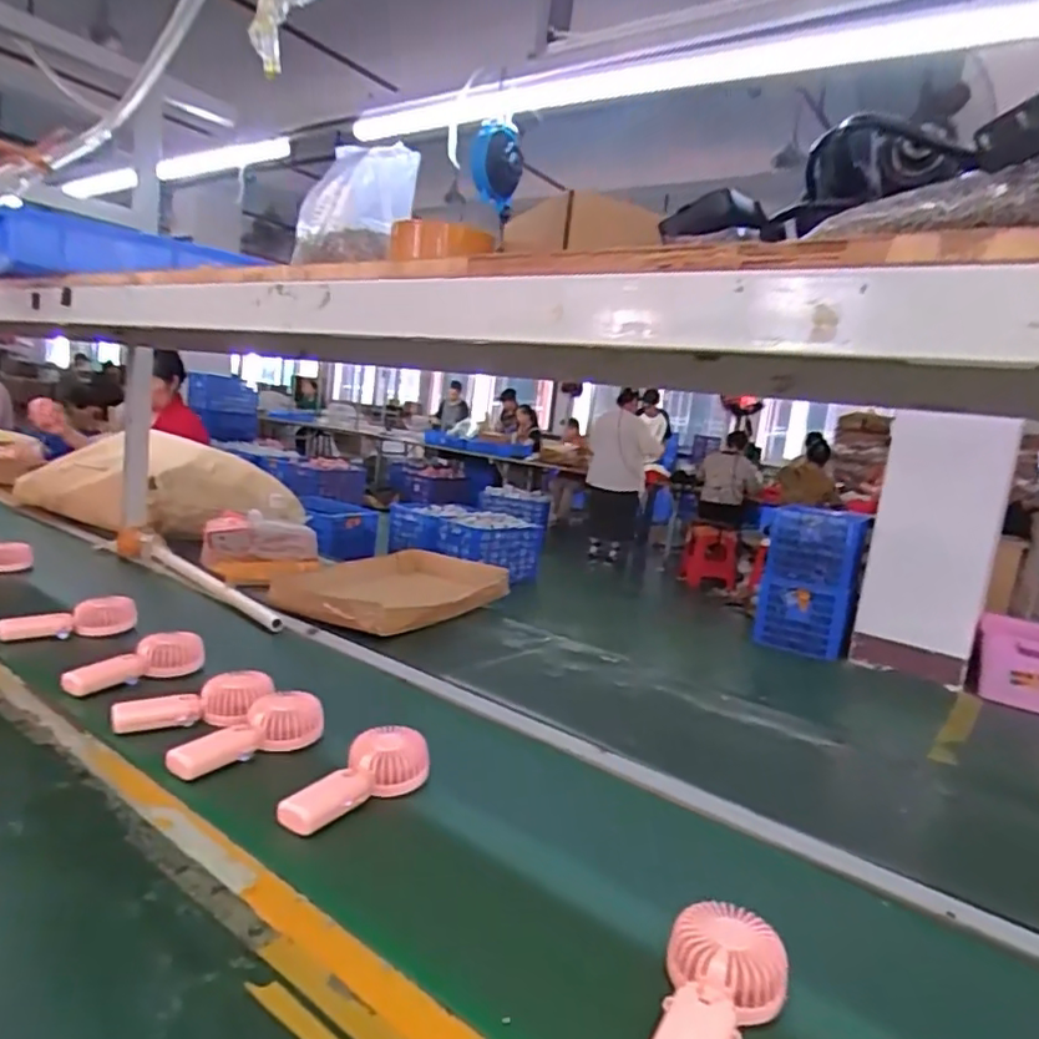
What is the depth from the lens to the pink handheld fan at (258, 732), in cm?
85.2
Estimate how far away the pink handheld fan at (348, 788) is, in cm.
77.7
